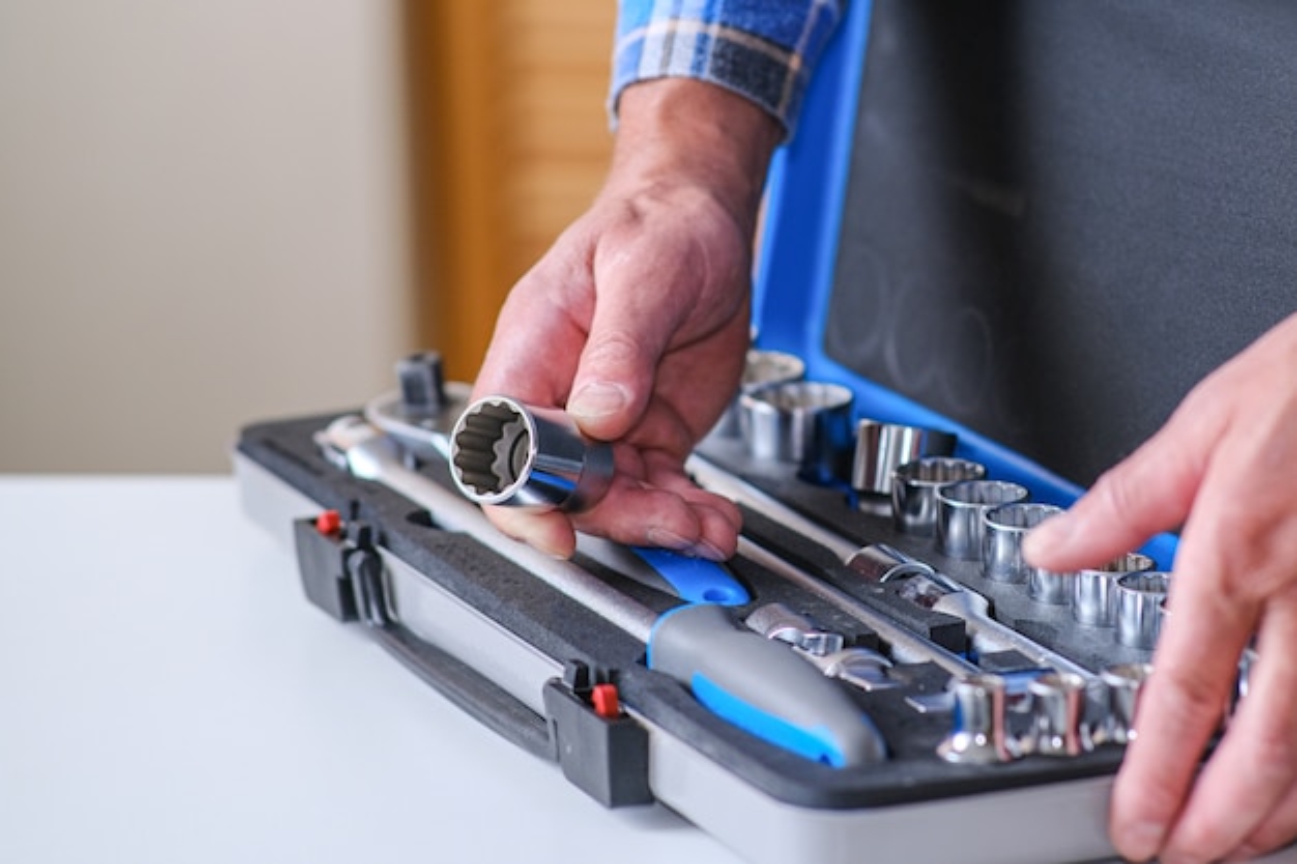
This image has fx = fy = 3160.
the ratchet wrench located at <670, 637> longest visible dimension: 23cm.
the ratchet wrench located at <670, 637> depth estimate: 117cm.
